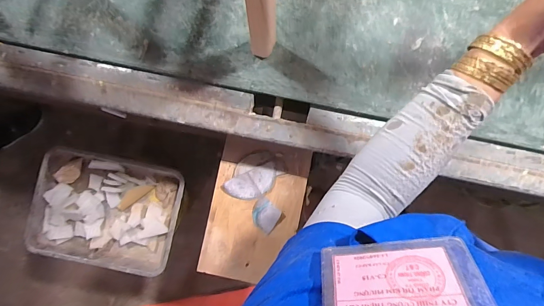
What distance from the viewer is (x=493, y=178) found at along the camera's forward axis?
2.009 feet

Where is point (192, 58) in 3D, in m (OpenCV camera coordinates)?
(-0.156, -0.184, 0.630)

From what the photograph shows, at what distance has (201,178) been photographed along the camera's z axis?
4.351 feet

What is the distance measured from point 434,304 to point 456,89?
20.3 centimetres

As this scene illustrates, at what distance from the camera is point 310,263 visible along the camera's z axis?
26.0 centimetres

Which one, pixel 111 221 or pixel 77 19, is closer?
pixel 77 19

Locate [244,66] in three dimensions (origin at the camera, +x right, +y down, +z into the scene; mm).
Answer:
(-54, -168, 629)

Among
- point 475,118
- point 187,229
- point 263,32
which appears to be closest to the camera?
point 475,118

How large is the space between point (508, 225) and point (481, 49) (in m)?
1.365

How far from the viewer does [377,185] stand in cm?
32.9

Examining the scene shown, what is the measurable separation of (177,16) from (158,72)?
0.118 metres

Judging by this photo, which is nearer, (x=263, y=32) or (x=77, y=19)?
(x=263, y=32)

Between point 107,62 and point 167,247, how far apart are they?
1.707 ft

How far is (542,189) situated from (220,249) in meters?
0.657

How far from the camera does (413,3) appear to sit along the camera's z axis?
638mm

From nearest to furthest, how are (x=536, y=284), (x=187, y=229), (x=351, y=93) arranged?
(x=536, y=284) → (x=351, y=93) → (x=187, y=229)

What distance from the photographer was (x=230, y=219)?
724mm

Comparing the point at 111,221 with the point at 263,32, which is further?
the point at 111,221

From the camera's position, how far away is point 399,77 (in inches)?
24.49

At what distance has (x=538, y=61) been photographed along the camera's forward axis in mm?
625

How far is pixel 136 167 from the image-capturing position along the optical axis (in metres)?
0.961

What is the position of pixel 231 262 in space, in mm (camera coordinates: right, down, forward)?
(-90, 243, 709)

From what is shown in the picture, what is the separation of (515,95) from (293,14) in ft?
1.509
